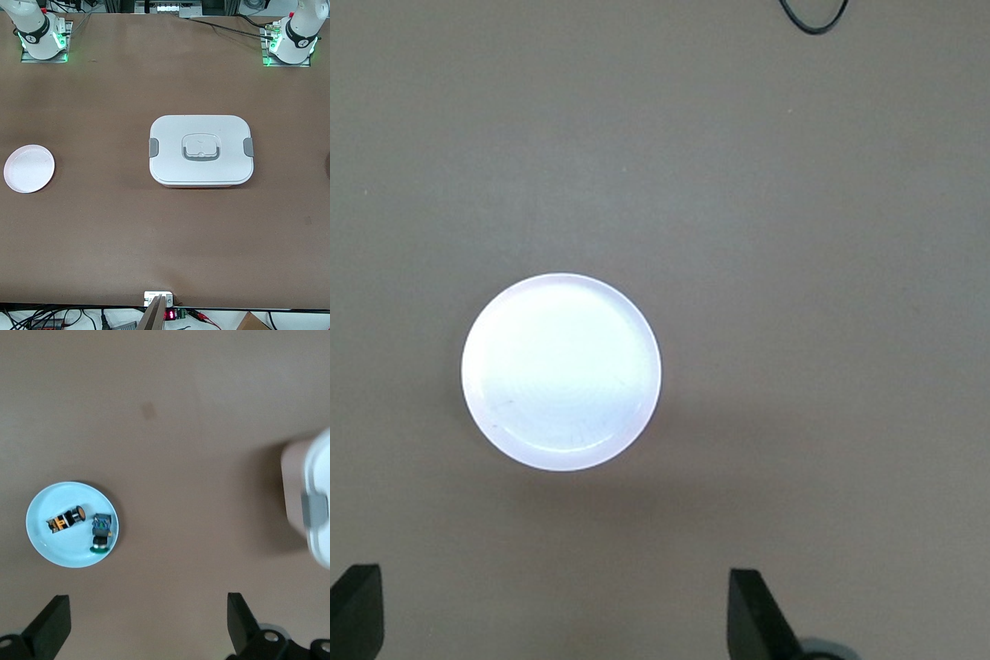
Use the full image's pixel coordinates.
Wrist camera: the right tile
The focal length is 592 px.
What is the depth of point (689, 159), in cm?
54.4
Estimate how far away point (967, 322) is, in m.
0.562
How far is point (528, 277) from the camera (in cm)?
54.2
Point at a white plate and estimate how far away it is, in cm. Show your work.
Location: (562, 370)
Edges: (461, 372), (661, 372)
Size in the image = 661 - 461 = 200 px
Real size ≈ 18.7 cm
Distance from the camera = focal length × real size / size in the image = 592 × 18.7 / 200 = 55.4 cm
